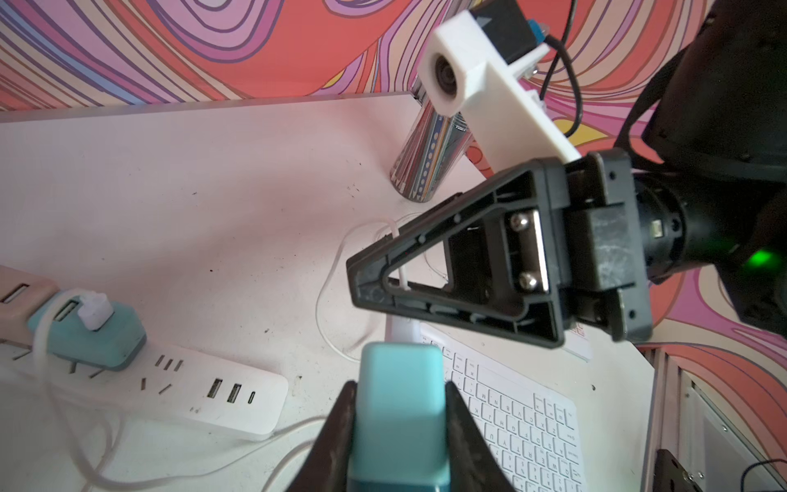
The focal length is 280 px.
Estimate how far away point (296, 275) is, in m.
0.302
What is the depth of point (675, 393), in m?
0.474
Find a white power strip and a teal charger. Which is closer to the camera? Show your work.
White power strip: at (181, 385), depth ≈ 19.7 cm
Teal charger: at (400, 439), depth ≈ 7.8 cm
Compare the depths: 7.8 < 19.7
Answer: teal charger
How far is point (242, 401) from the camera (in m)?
0.206
